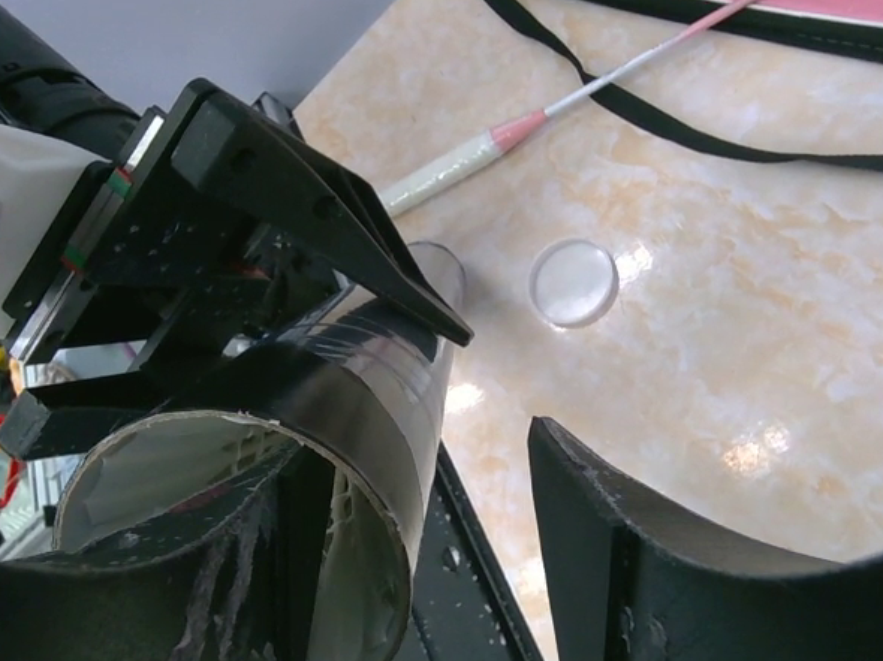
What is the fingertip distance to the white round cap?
I'd put it at 31.1cm.

